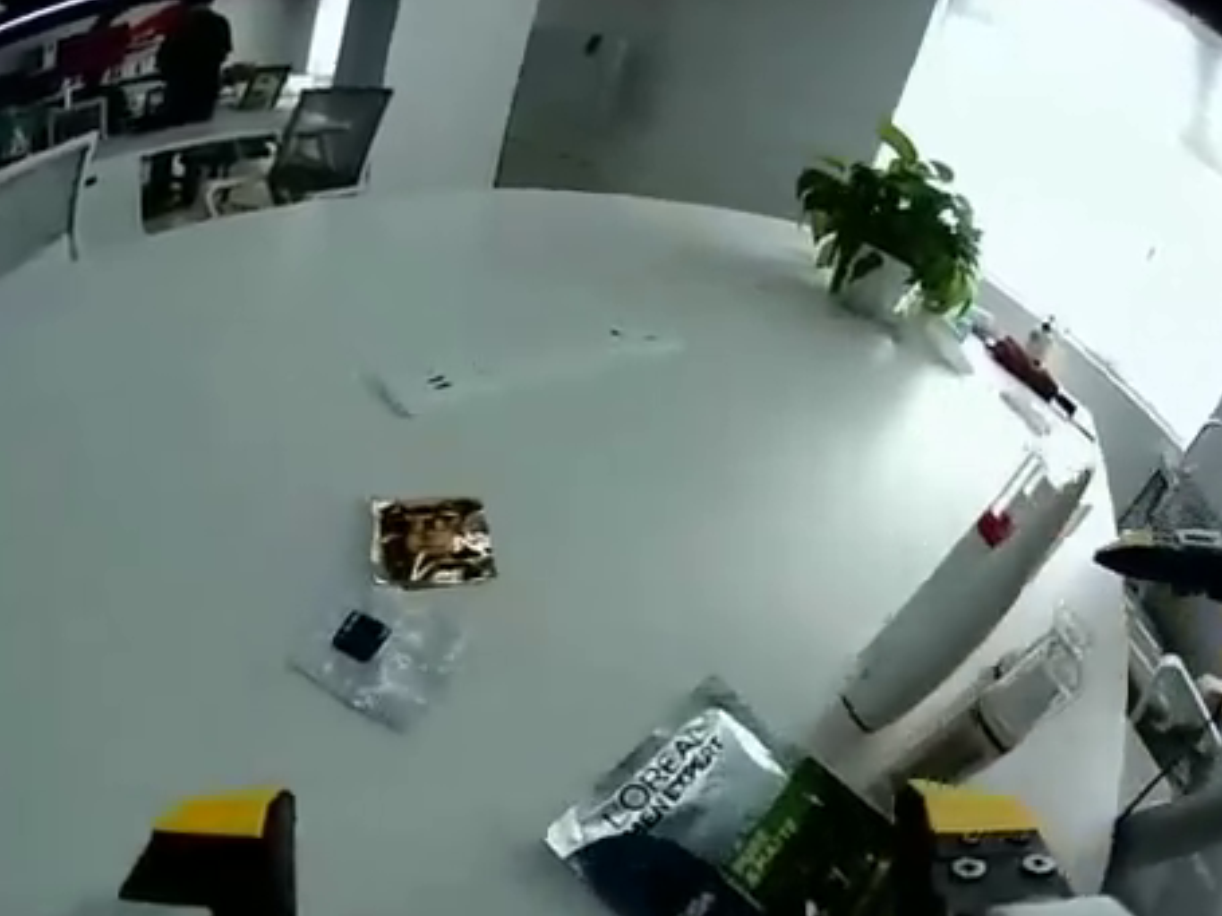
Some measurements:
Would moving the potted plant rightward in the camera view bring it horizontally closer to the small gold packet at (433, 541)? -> no
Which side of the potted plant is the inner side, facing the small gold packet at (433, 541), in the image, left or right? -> left
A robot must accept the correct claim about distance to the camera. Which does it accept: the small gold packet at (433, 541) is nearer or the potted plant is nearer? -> the small gold packet is nearer
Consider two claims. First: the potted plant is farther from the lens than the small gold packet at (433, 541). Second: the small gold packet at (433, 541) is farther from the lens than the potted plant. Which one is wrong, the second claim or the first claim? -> the second claim
